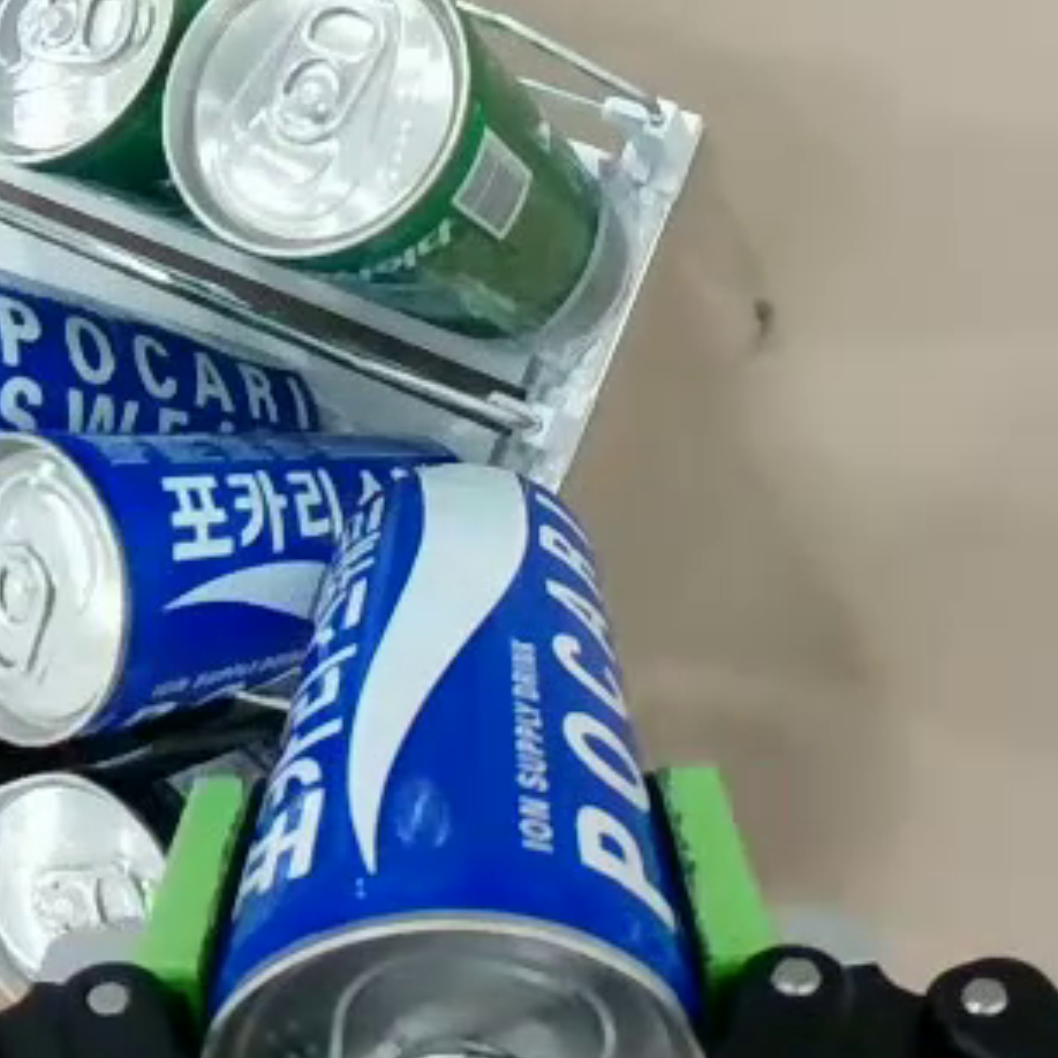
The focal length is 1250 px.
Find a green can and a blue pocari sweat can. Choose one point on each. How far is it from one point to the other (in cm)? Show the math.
Green can: pixel (354, 140), depth ≈ 18.6 cm
Blue pocari sweat can: pixel (451, 987), depth ≈ 10.3 cm
Offset in the image plane ≈ 9.6 cm
Depth offset = 18.6 - 10.3 = 8.3 cm
Total distance = sqrt(offset in the image plane^2 + depth offset^2) = sqrt(9.6^2 + 8.3^2) = 12.7 cm
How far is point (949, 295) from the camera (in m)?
0.294
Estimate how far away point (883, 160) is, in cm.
30.0
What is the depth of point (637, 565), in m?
0.314
